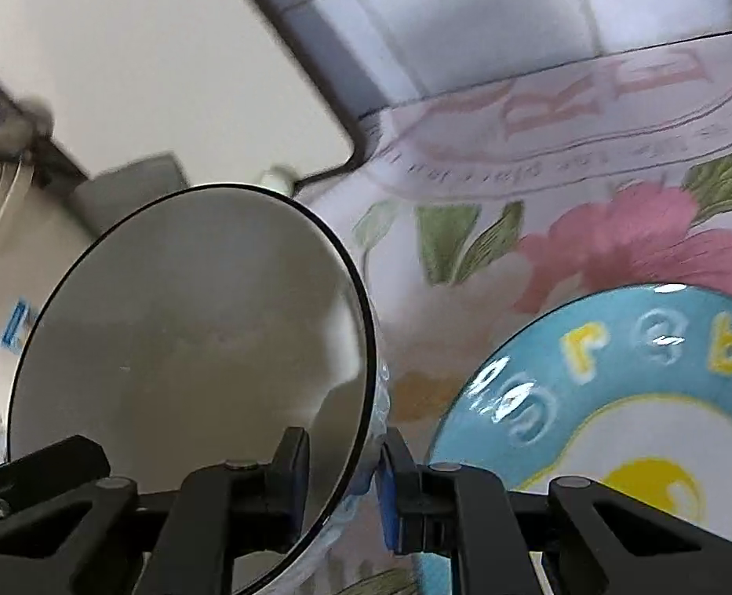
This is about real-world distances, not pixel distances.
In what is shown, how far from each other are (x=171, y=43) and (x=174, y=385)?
0.33 meters

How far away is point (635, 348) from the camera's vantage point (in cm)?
24.2

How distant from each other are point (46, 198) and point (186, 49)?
0.25 metres

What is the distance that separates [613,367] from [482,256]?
12.2 cm

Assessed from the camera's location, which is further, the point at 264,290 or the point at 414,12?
the point at 414,12

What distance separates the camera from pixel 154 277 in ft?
0.56

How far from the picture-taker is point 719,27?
0.35 metres

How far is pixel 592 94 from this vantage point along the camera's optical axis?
364 millimetres

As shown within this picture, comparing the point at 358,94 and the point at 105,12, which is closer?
the point at 105,12

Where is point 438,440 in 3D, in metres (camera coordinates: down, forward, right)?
(0.062, 0.249, 0.032)

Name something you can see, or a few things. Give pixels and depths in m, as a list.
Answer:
- blue plate [660,435]: 0.224 m

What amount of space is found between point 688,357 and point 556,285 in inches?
3.69

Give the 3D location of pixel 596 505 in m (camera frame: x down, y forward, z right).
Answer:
(0.032, 0.083, 0.037)

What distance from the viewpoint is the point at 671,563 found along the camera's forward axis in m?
0.06

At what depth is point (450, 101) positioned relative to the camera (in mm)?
432

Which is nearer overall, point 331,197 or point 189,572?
point 189,572

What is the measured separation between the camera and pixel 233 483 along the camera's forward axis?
0.09 metres

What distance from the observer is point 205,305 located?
0.17 m
